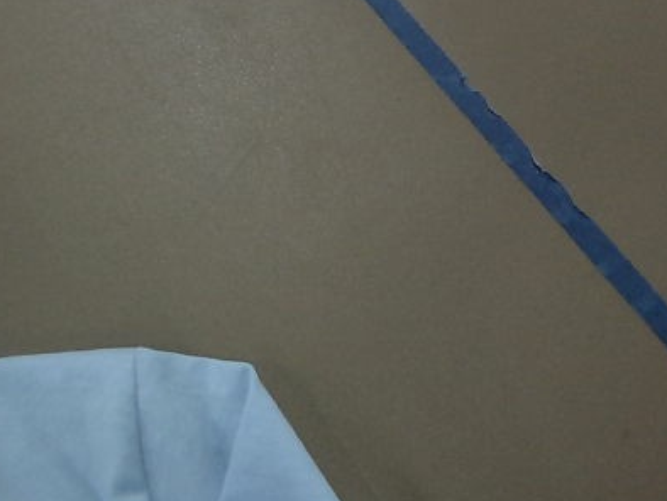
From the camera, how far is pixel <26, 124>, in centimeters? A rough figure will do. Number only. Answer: 28
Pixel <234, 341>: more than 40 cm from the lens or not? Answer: Nope.
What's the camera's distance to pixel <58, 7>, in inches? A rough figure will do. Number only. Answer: 12
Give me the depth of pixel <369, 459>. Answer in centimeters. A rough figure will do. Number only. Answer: 25
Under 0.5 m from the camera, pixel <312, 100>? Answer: Yep.
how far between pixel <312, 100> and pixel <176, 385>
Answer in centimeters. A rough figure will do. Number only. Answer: 11
